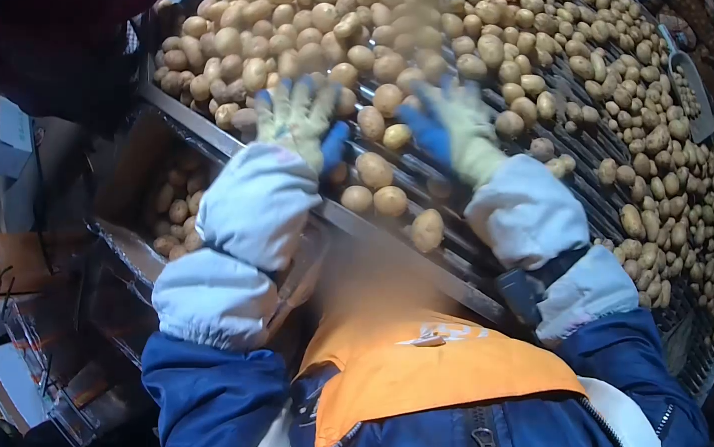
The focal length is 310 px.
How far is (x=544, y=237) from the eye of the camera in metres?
0.27

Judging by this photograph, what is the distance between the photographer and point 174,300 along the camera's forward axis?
0.810ft

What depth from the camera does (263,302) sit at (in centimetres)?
29.6

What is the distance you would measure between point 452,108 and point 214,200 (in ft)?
1.00

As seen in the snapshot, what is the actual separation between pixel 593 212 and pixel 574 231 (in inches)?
12.21

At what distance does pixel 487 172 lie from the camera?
1.093 ft

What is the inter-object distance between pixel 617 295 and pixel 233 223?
1.277ft

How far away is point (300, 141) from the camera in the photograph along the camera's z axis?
1.170 feet

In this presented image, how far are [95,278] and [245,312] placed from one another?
0.64m

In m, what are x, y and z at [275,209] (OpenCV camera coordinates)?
(-0.080, -0.014, 0.293)

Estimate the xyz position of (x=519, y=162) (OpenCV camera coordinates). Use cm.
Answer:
(17.6, -6.3, 29.4)

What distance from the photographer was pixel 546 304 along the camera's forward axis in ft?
0.91

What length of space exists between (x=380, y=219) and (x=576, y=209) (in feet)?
0.91

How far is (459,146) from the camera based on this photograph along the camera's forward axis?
34.1 cm

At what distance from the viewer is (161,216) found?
57.0 centimetres

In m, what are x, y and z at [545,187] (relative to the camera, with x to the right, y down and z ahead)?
(0.199, -0.036, 0.278)

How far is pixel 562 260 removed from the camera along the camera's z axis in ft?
0.89

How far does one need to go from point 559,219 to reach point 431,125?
0.612 feet
